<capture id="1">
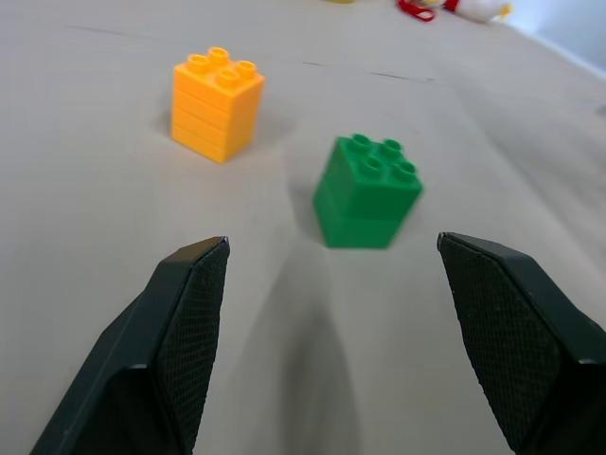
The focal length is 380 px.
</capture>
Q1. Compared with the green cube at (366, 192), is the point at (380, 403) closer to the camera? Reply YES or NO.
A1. YES

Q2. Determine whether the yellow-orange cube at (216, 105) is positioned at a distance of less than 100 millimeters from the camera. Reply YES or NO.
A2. NO

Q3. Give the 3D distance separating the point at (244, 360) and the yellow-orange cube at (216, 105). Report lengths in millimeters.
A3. ~110 millimeters

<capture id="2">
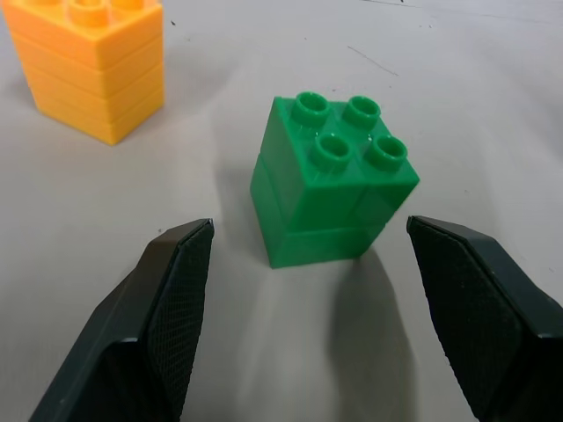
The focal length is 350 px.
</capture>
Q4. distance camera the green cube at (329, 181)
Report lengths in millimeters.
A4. Roughly 78 millimeters.

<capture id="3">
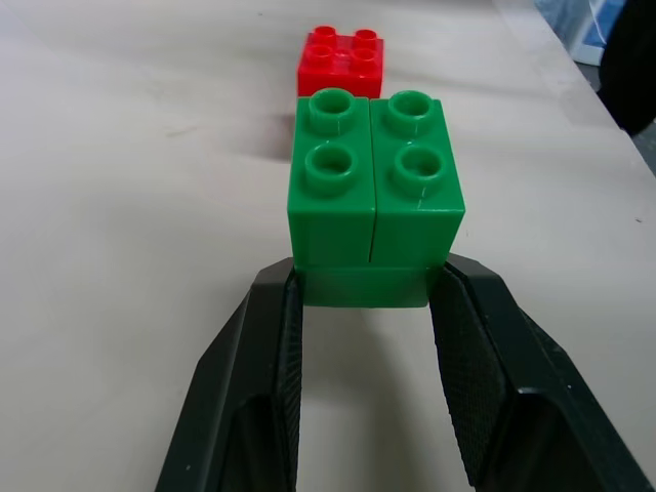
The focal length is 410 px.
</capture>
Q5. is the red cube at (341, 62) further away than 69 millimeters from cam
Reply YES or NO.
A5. YES

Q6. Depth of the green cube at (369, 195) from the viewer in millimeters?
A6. 77 millimeters or so.

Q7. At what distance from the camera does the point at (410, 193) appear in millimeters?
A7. It's about 77 millimeters away.

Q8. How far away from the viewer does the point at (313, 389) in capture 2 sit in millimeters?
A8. The depth is 84 millimeters.

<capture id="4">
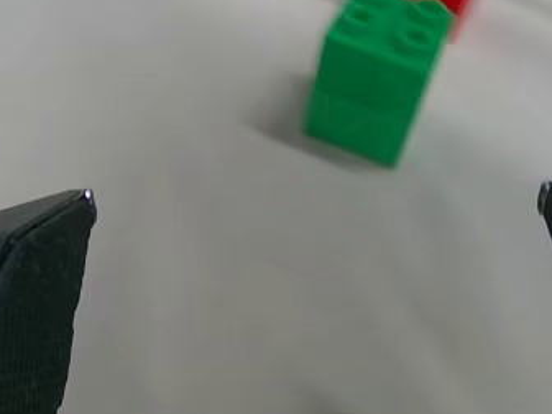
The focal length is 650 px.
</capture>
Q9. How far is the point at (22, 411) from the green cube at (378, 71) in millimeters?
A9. I get 129 millimeters.

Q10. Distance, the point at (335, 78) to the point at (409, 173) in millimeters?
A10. Estimated: 40 millimeters.

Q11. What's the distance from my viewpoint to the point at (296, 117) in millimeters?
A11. Around 206 millimeters.

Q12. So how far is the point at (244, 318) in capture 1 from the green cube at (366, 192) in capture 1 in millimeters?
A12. About 65 millimeters, straight-line.

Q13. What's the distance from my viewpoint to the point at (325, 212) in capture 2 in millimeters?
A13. It's roughly 85 millimeters from the lens.

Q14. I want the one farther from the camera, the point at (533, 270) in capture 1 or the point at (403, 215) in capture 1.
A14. Looks like the point at (403, 215) in capture 1.

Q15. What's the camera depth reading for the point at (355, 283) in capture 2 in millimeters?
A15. The depth is 105 millimeters.

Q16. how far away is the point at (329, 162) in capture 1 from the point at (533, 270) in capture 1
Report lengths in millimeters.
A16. Close to 106 millimeters.

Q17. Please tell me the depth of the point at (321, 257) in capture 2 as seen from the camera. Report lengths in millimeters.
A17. Maybe 104 millimeters.

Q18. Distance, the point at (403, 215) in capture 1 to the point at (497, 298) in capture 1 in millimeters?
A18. I get 87 millimeters.

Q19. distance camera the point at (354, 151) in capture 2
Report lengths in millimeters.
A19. It's 86 millimeters away.

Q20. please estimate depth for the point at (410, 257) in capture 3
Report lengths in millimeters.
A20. Estimated at 83 millimeters.

